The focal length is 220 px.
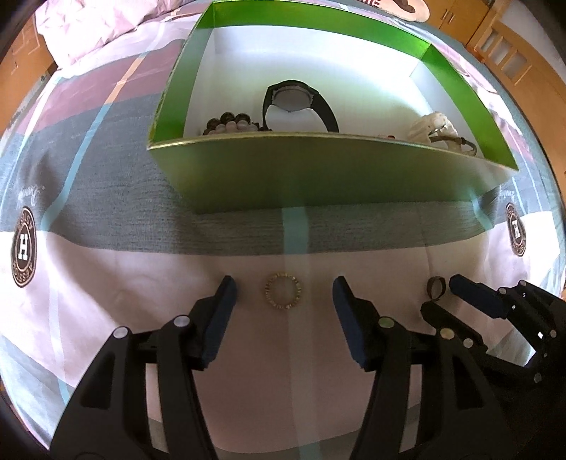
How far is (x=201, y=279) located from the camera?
11.9 cm

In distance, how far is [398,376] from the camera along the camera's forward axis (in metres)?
0.048

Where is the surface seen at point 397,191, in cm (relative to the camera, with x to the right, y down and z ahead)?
(7.6, -2.2, 13.0)

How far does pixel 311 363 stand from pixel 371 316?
58 millimetres

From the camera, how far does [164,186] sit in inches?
5.22

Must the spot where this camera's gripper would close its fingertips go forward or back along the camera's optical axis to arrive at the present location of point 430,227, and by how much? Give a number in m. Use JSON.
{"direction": "forward", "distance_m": 0.020}

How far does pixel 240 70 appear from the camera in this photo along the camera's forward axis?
0.179 m

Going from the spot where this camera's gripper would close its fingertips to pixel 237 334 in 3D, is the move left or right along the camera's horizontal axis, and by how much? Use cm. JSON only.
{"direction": "left", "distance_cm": 2.6}

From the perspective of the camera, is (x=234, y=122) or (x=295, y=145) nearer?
(x=295, y=145)

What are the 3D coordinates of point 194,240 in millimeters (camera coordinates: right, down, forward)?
(-54, 9, 125)

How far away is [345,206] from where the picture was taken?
0.144 meters

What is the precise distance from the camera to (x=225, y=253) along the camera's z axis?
0.125 metres

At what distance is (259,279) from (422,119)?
7.50 inches

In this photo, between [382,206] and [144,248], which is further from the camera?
[382,206]

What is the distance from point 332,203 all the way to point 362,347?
93mm

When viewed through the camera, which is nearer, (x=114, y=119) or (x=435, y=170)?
(x=435, y=170)

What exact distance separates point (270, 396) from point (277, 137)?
0.138 m

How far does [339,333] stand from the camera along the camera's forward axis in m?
0.119

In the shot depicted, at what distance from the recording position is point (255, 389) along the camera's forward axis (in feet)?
0.336

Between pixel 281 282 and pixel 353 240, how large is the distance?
55mm

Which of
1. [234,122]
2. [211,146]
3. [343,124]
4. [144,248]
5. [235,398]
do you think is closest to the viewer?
[211,146]

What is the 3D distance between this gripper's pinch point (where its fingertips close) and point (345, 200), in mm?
65

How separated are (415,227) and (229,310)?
0.145 m

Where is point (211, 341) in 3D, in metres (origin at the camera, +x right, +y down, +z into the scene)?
(-0.028, 0.045, 0.073)

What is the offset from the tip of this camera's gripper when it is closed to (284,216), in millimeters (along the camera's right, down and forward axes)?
(1, -40, 6)

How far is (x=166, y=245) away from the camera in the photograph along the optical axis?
12.2 cm

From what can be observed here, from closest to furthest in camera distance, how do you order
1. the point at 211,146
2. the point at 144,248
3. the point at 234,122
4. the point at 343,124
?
the point at 211,146, the point at 144,248, the point at 234,122, the point at 343,124
